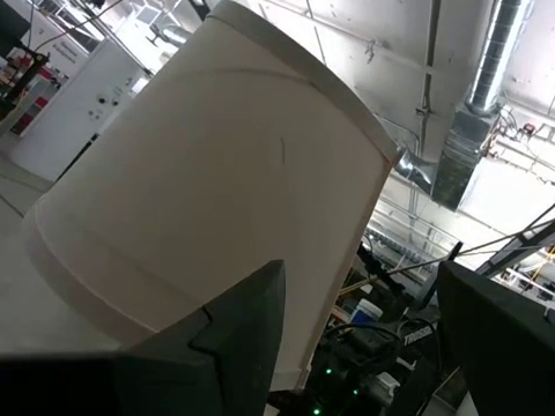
Is the separation between the white lampshade at pixel (x=206, y=198) and the tool tip below 11 in?
yes
